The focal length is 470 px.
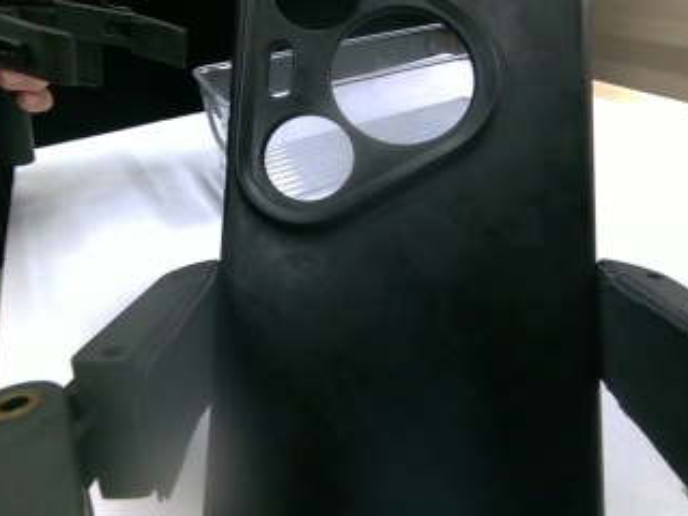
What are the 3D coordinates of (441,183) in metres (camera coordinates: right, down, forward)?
(0.016, -0.012, 0.078)

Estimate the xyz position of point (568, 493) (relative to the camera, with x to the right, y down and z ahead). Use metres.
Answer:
(0.037, 0.038, 0.074)

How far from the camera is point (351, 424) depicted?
0.075 metres

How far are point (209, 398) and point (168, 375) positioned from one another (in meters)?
0.017

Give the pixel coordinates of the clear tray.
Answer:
(218, 87)

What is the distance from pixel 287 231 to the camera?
0.254 ft

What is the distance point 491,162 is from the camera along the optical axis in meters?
0.079

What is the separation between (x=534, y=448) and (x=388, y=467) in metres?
0.024

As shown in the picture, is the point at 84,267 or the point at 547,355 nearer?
the point at 547,355

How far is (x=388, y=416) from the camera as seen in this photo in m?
0.075

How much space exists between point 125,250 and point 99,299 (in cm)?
4.7

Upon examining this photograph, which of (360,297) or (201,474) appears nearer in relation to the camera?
(360,297)

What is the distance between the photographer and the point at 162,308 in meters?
0.071

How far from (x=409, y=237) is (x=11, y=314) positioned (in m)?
0.254

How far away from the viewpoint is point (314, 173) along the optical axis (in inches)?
13.59

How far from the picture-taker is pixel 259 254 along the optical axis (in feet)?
0.257

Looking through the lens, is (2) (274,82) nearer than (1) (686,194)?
Yes

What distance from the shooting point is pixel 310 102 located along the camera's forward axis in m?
0.077
